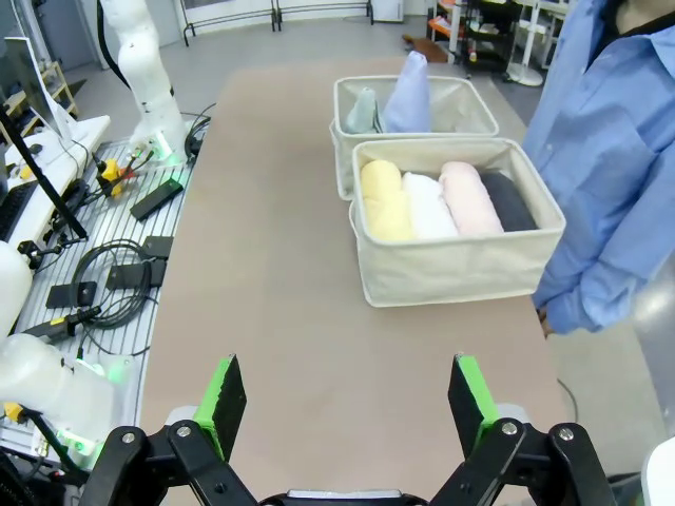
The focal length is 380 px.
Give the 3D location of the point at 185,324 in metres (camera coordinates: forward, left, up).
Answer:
(0.556, 0.237, -0.097)

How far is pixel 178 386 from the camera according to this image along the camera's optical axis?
49.6cm

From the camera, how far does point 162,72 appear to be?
85.5cm

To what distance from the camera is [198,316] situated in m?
0.565

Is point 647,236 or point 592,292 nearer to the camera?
point 647,236

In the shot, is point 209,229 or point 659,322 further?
point 659,322

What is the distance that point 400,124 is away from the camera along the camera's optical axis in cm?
68.8

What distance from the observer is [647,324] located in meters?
1.445

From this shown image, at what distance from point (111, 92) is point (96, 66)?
3.854 ft

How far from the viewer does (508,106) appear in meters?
2.460

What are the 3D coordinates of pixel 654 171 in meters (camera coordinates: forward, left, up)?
(0.422, -0.473, 0.135)

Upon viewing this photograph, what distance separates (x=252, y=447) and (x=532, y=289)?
468mm

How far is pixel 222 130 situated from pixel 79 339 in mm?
590

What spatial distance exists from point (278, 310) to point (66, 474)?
53.6 centimetres

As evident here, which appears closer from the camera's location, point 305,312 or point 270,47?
point 305,312

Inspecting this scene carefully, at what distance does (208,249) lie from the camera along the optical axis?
0.644 meters

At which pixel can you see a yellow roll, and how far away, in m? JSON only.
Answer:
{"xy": [386, 200], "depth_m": 0.558}

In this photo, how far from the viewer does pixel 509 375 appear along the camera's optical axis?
0.484 meters
